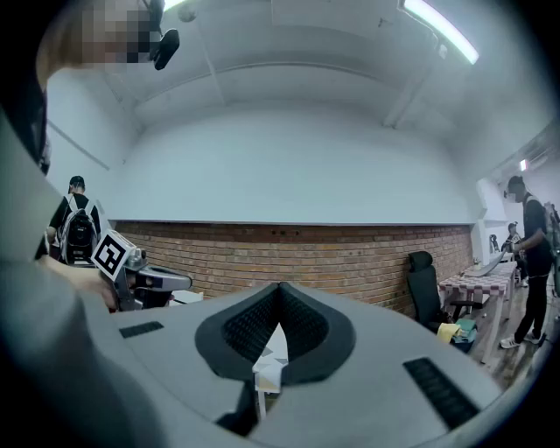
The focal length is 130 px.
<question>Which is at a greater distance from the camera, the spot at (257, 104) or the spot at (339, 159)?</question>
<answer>The spot at (257, 104)</answer>
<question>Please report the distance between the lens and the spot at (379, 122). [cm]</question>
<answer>129.7 centimeters</answer>
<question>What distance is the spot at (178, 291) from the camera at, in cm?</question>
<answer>87.0 centimeters</answer>
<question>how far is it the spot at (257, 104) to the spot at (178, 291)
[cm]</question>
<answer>218.7 centimeters</answer>
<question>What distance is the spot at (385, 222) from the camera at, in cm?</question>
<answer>93.1 centimeters</answer>
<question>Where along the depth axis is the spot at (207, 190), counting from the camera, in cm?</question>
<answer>102.6 centimeters</answer>
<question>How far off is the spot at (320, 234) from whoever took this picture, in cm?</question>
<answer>105.4 centimeters</answer>
